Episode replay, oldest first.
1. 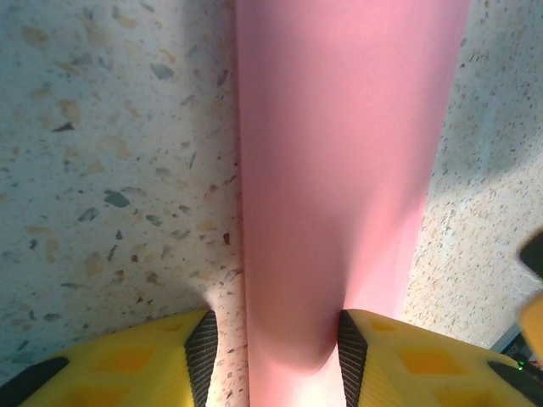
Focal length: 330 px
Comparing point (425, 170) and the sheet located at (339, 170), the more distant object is point (425, 170).
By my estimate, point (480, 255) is 20.5 cm from the camera.
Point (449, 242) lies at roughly 16.9 cm from the camera.
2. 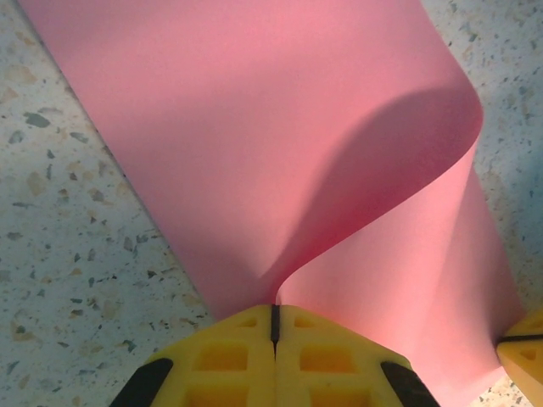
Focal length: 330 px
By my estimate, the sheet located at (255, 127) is 9.0 cm from the camera.
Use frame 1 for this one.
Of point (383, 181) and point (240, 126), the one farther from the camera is point (383, 181).
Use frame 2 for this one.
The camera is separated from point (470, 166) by 11.1 cm.
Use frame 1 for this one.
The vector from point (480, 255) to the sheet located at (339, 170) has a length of 16.1 cm.
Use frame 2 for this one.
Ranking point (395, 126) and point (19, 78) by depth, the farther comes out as point (395, 126).
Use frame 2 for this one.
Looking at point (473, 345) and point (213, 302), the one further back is point (473, 345).
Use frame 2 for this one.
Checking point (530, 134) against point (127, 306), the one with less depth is point (127, 306).
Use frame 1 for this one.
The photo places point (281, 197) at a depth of 8.7 cm.
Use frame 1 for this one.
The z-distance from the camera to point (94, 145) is 6.0 cm.
